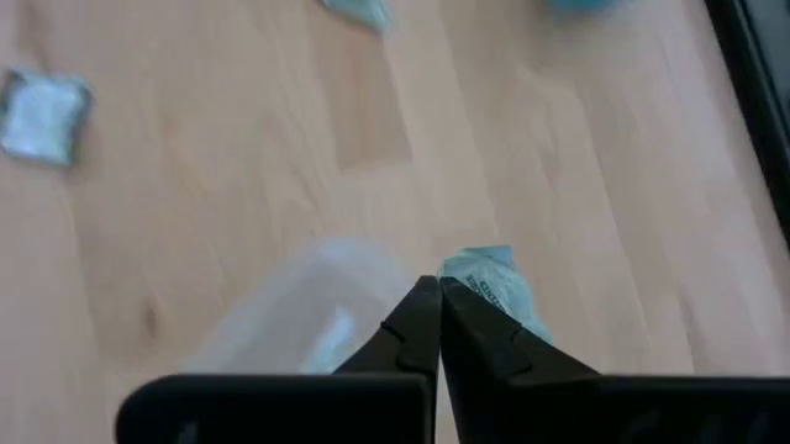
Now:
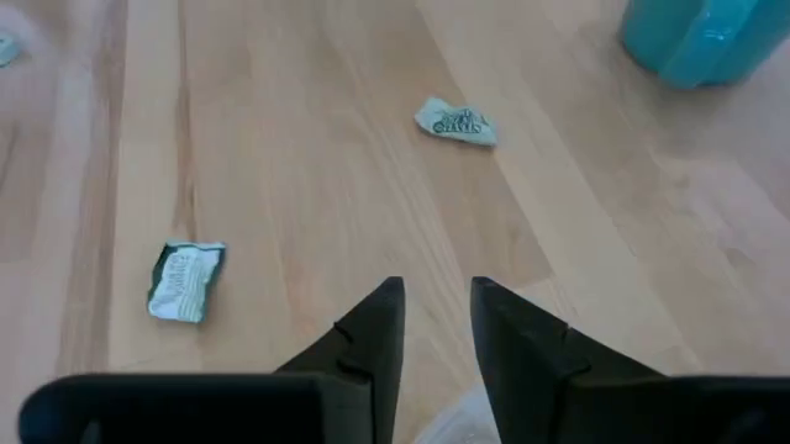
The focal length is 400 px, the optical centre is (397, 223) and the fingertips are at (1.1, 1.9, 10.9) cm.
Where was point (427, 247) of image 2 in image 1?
[307, 122]
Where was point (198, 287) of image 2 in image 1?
[61, 128]
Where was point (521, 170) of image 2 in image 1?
[404, 61]
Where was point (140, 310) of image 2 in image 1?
out of view
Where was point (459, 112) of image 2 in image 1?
out of view
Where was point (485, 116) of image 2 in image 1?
[381, 1]
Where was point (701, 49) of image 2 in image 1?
out of view
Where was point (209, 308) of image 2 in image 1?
[76, 151]
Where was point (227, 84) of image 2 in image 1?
out of view
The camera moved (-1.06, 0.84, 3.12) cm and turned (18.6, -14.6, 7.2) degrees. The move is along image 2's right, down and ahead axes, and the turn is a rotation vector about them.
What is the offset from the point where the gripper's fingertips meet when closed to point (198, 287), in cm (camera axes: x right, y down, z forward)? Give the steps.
Match in image 1: (61, 128)
Lens distortion: small, but the point shifts too little to triangulate reliably
Estimated depth ≈ 21.0 cm
Right of the camera = (x − centre x) × depth ÷ focal length = (198 − 397) × 21.0 ÷ 400 = -10.4 cm
Down from the camera = (y − centre y) × depth ÷ focal length = (287 − 223) × 21.0 ÷ 400 = 3.4 cm
From the fingertips = (right, down, depth) − fingertips = (-10.4, 3.4, 21.0) − (1.1, 1.9, 10.9) = (-11.5, 1.5, 10.1) cm
Is that point where the fingertips would close? no
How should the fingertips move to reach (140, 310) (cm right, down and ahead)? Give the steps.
Match in image 1: out of view, so can't triangulate
Estimated depth ≈ 21.0 cm
Right of the camera ≈ -13.7 cm
Down from the camera ≈ 4.6 cm
From the fingertips = (right, down, depth) − fingertips = (-13.7, 4.6, 21.0) − (1.1, 1.9, 10.9) = (-14.8, 2.7, 10.1) cm
Is that point where the fingertips would close? no
